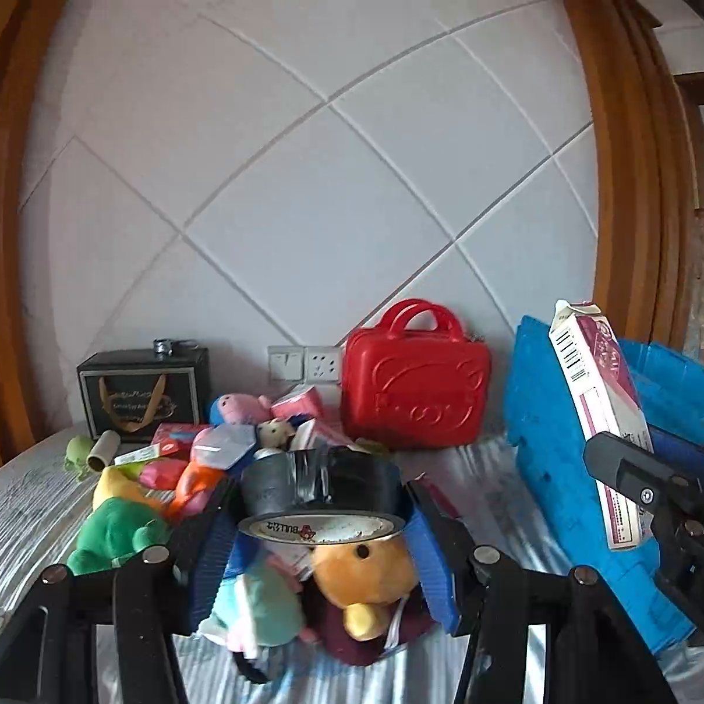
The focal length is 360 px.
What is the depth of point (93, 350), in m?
0.731
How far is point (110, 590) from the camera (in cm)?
6.4
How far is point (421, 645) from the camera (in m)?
0.320
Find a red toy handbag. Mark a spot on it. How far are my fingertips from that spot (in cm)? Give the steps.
Where the fingertips would meet: pixel (316, 487), depth ≈ 13.1 cm
Red toy handbag: pixel (413, 387), depth ≈ 65.1 cm
Ahead = object depth − fingertip depth = 65.1 − 13.1 = 52.0 cm
Right of the fingertips ≈ 18.1 cm
Down from the fingertips ≈ -4.7 cm
Straight-line distance = √(ahead² + right² + down²) = √(52.0² + 18.1² + (-4.7)²) = 55.3 cm
